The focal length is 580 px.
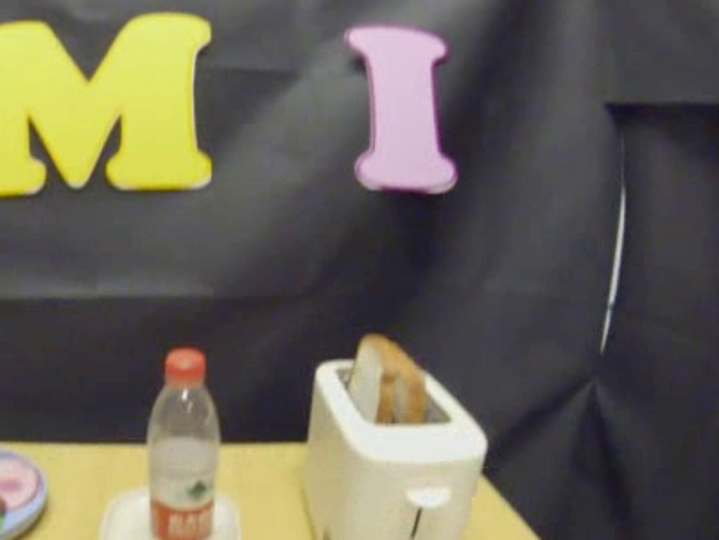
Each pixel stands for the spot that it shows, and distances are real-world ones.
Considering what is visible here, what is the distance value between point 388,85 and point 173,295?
49.6 cm

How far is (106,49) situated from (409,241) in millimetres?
551

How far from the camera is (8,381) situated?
701mm

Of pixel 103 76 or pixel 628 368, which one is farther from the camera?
pixel 628 368

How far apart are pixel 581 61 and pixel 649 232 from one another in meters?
0.35

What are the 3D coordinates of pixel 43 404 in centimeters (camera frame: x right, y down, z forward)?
(-45.0, 21.6, 72.1)

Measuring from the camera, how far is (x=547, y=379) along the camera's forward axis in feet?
3.17

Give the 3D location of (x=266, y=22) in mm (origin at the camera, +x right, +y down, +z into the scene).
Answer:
(-106, -440, 807)

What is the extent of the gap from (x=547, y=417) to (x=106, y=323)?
76.5cm

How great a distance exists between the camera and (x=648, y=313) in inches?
34.34

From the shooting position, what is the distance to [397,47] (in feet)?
2.84

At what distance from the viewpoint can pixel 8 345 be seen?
27.58 inches

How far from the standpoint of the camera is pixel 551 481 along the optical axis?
0.98 m

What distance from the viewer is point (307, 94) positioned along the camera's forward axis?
0.83m

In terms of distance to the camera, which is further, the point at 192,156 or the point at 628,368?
the point at 628,368

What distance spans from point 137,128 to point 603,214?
0.76 m

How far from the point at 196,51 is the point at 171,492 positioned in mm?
687

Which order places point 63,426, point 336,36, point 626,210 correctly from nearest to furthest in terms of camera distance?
point 63,426
point 336,36
point 626,210

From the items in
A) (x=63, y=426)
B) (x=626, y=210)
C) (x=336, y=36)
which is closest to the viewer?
(x=63, y=426)

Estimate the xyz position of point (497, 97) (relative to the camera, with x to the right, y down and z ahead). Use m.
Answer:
(0.251, -0.335, 0.921)

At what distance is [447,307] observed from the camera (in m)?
0.92

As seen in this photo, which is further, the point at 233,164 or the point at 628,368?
the point at 628,368

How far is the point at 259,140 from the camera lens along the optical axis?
80.9 cm
